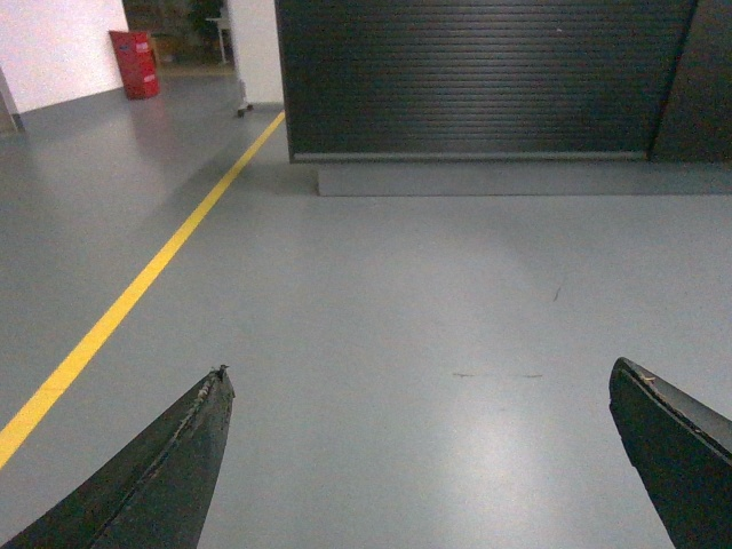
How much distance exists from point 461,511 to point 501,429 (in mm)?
194

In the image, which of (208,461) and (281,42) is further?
(281,42)

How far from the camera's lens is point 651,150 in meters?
1.66

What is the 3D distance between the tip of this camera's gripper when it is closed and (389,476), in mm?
745

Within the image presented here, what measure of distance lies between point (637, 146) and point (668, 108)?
15.0cm

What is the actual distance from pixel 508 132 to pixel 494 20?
1.171 ft

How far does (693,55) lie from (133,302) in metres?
1.89

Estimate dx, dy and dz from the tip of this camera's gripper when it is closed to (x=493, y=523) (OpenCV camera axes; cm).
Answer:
(17.3, 34.9, 61.0)

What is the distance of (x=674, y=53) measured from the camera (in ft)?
4.93

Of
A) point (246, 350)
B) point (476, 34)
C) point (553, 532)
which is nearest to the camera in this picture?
point (553, 532)

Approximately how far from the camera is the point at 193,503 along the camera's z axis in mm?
84

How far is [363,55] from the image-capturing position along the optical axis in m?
1.50

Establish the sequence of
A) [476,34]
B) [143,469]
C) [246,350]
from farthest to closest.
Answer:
[476,34], [246,350], [143,469]

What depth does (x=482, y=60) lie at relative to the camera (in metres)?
1.51

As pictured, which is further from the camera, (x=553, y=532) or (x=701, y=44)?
(x=701, y=44)

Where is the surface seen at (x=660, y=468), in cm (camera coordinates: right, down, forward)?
(5.2, 3.4, 8.4)

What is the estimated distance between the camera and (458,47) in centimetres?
148.8

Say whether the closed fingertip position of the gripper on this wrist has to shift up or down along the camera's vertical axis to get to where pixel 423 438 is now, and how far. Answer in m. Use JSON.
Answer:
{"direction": "down", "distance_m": 0.263}

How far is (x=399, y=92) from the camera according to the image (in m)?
1.55

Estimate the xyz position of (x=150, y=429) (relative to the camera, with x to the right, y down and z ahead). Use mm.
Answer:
(-39, 25, 78)

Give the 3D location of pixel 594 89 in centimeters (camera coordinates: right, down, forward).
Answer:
(73.9, -66.2, 155.8)

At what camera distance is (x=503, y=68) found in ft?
4.99

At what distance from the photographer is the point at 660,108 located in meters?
1.59

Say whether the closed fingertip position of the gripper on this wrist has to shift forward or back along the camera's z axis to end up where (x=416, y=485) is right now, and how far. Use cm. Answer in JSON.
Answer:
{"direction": "forward", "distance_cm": 66.7}

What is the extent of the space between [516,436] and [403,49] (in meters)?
1.23

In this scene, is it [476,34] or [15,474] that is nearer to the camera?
[15,474]

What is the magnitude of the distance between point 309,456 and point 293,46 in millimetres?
1282
